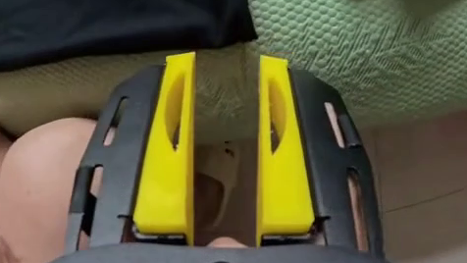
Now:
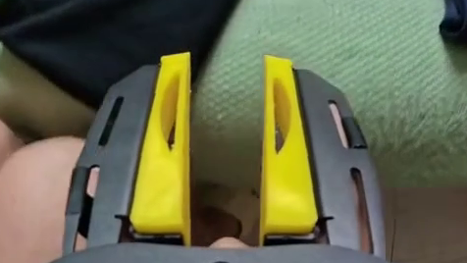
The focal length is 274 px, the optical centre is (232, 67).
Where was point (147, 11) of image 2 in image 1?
[50, 7]
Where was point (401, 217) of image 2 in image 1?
[384, 154]
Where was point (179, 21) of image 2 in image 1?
[72, 9]
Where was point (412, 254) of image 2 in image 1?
[402, 191]
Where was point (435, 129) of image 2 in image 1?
[334, 65]
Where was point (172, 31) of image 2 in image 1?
[68, 20]
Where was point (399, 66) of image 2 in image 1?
[277, 5]
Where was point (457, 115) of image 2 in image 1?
[361, 47]
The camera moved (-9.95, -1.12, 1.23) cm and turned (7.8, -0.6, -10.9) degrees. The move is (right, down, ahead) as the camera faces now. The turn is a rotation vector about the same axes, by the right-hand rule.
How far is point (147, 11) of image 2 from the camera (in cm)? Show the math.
Same point in image 1: (50, 7)
Lens distortion: too large to triangulate
Depth by eye ≈ 25.1 cm
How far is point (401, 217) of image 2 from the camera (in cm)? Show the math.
Same point in image 1: (384, 154)
Lens distortion: too large to triangulate
Depth by eye ≈ 57.7 cm
